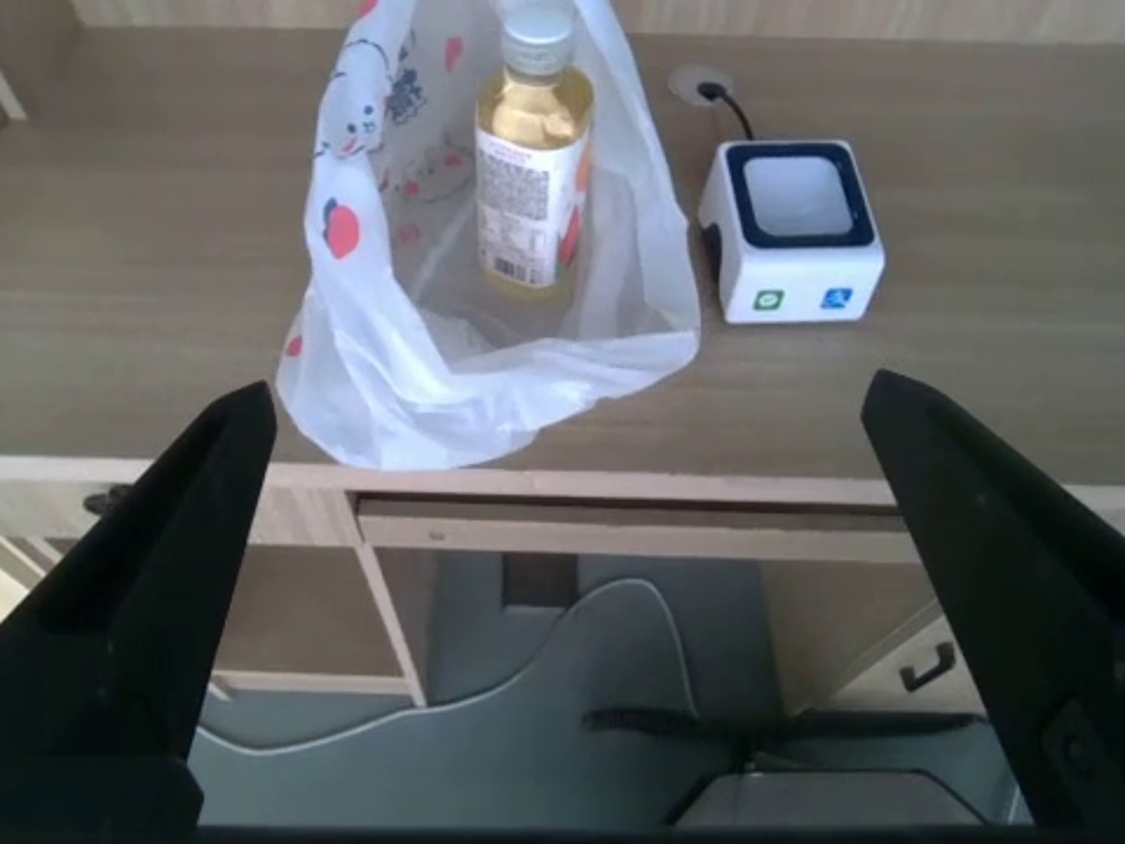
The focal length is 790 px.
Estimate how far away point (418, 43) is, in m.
0.514
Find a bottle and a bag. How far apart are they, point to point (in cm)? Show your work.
Bottle: at (533, 167), depth ~ 44.5 cm
Bag: at (434, 366), depth ~ 36.9 cm
Gap across the image ~ 13.2 cm
Depth gap = 44.5 - 36.9 = 7.6 cm
Straight-line distance = sqrt(gap across the image**2 + depth gap**2) = sqrt(13.2**2 + 7.6**2) = 15.2 cm
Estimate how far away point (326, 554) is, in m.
1.082
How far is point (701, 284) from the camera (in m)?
0.545
